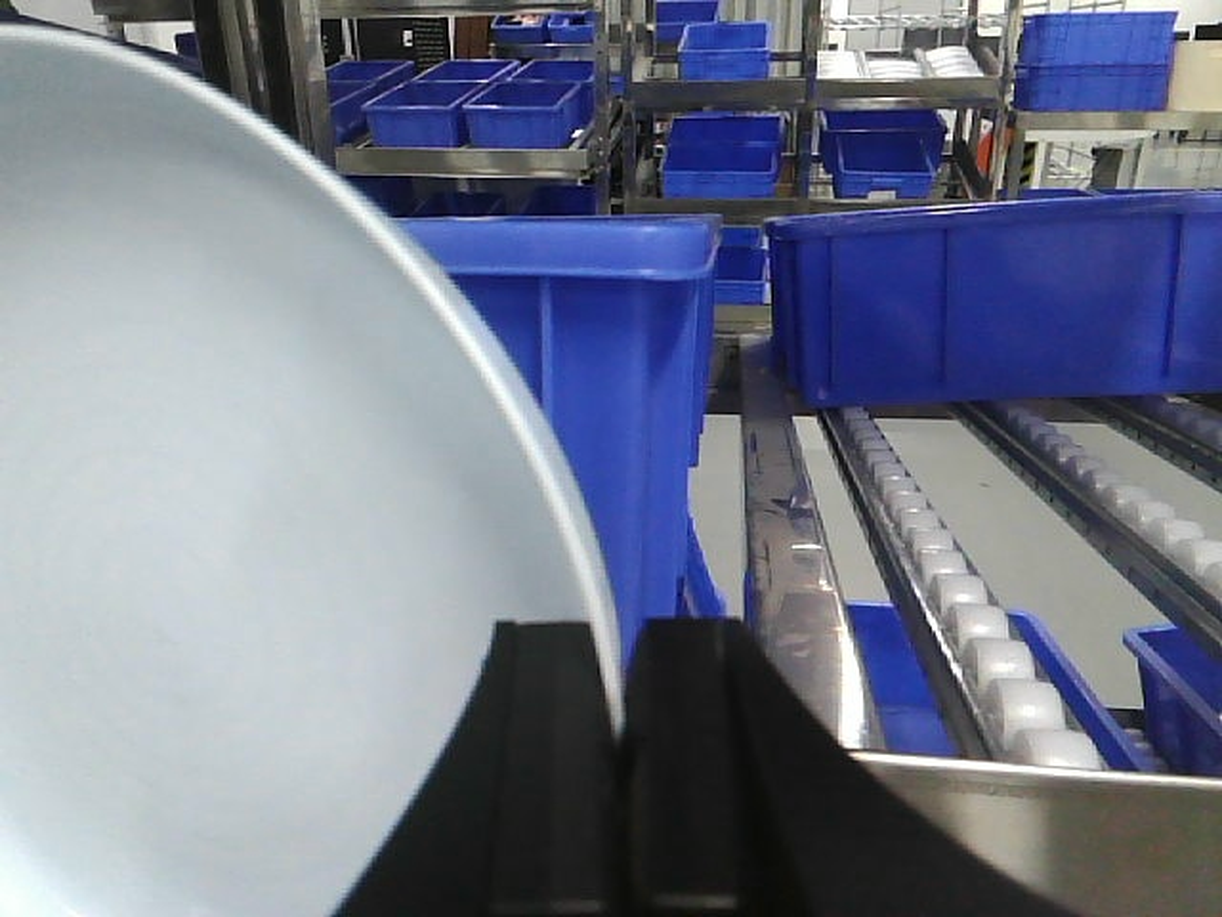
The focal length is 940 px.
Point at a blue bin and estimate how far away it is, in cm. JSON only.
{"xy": [1083, 297], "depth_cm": 80.3}
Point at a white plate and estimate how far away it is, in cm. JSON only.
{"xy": [287, 482], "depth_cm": 13.6}
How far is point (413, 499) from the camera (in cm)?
12.9
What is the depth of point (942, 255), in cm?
80.5
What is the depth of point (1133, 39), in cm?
249.7
